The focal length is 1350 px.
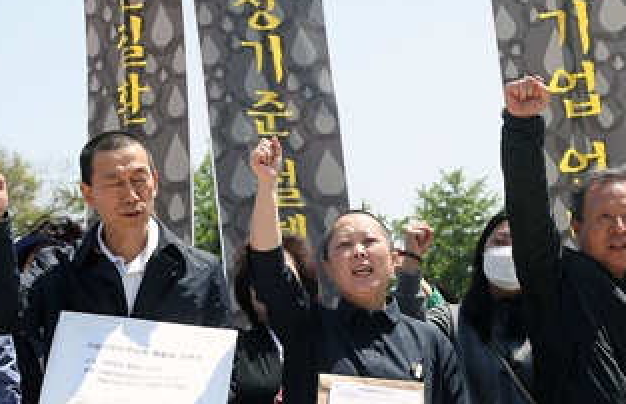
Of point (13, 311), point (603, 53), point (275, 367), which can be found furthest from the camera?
point (603, 53)

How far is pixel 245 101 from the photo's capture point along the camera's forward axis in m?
13.3

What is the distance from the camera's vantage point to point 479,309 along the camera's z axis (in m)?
5.36

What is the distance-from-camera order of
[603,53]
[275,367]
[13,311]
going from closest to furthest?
1. [13,311]
2. [275,367]
3. [603,53]

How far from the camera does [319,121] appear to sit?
523 inches

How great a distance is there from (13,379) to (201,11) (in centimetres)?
906

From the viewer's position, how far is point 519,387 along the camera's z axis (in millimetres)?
5117

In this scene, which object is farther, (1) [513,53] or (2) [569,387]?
(1) [513,53]

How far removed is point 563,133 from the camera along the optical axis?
1136 cm

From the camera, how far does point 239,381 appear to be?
4942 millimetres

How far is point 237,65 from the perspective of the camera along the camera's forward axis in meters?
13.3

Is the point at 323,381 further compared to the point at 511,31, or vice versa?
the point at 511,31

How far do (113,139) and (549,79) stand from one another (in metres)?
7.63

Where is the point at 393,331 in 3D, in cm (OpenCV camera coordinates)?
(27, 43, 454)

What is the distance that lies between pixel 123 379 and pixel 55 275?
1.67 feet

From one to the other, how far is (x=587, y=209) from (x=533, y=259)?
0.39 meters

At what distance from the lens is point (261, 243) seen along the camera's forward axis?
166 inches

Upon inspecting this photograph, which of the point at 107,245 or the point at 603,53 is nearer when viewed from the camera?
the point at 107,245

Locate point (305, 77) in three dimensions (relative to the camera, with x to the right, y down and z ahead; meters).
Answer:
(-0.08, -1.23, 13.28)

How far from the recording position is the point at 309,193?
13.3m

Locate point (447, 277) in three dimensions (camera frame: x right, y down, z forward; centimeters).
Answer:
(388, 217, 3939)

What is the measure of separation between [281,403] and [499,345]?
104 centimetres

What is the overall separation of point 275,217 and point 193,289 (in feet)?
1.33
